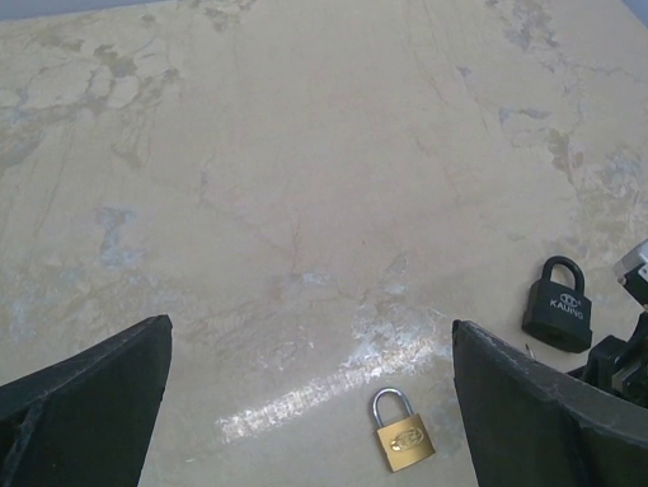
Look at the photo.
As for the brass padlock at pixel <402, 429> and the black padlock at pixel <558, 304>, the farther away is the black padlock.
The black padlock at pixel <558, 304> and the brass padlock at pixel <402, 429> sit about 17.8 centimeters from each other.
In this image, the depth of the spot at pixel <525, 0> is roughly 66.7 centimeters.
Between the spot at pixel <541, 410> and the spot at pixel <264, 202>, the one closer to the camera is the spot at pixel <541, 410>.
